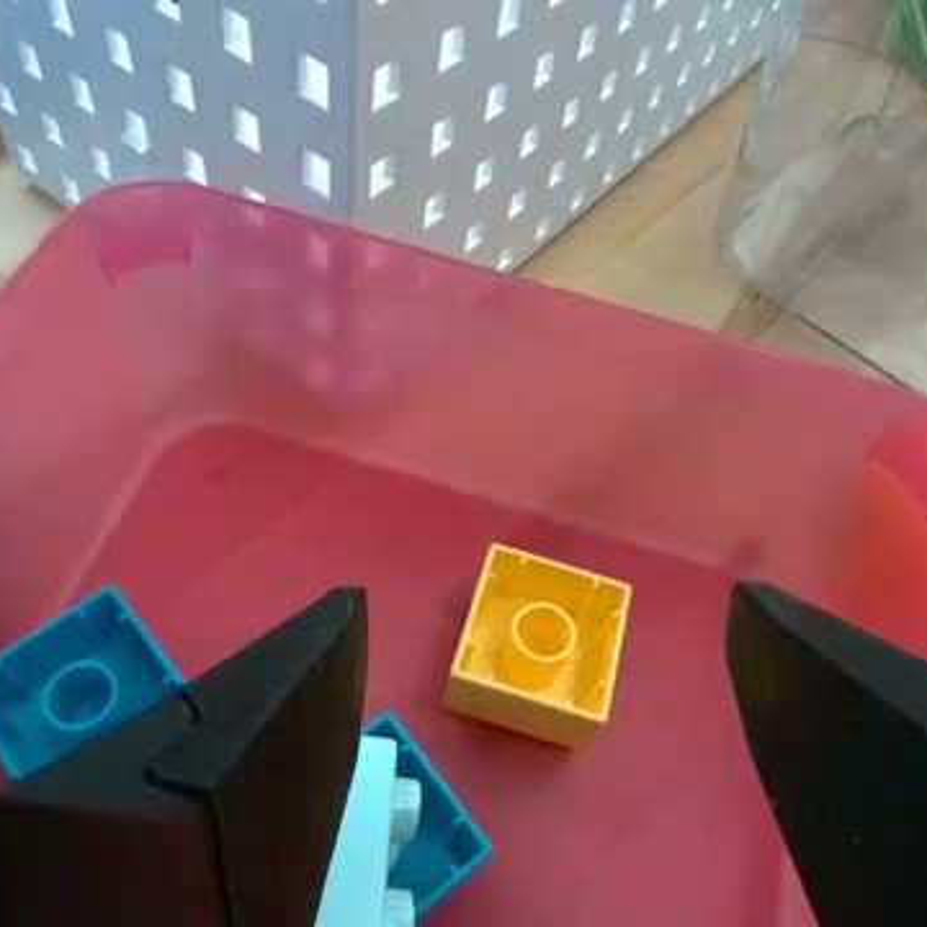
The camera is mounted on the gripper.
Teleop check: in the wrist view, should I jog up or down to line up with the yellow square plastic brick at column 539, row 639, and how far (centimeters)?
down: 3.7

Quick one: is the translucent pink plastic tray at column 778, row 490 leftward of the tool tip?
No

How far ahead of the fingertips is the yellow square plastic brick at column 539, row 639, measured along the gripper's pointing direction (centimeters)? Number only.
5.5

